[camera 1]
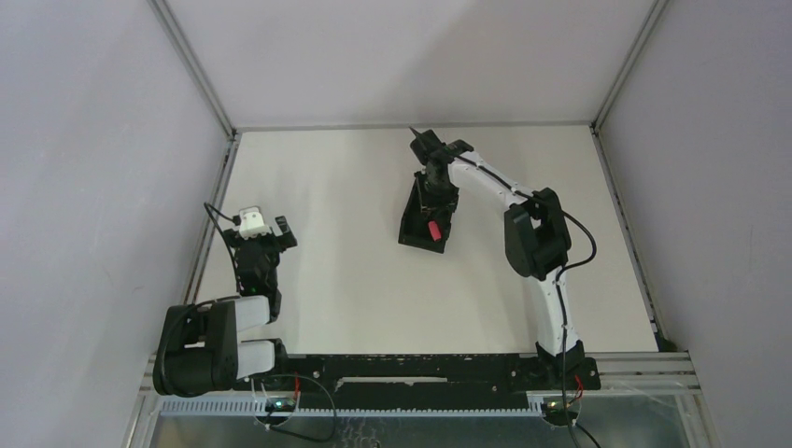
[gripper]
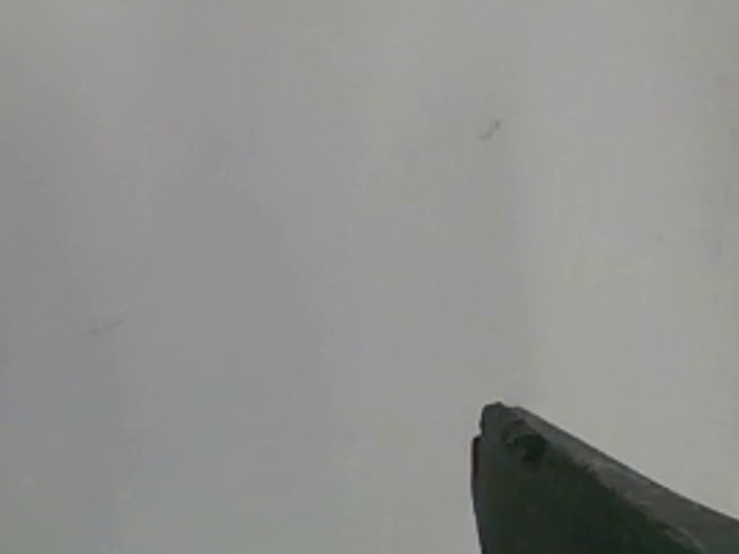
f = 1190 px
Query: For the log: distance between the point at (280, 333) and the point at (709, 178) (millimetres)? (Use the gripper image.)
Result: 123 millimetres
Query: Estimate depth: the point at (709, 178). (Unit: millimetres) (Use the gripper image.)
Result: 327 millimetres
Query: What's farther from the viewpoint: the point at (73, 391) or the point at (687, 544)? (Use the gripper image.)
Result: the point at (73, 391)
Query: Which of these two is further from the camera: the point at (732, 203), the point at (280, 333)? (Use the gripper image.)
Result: the point at (732, 203)
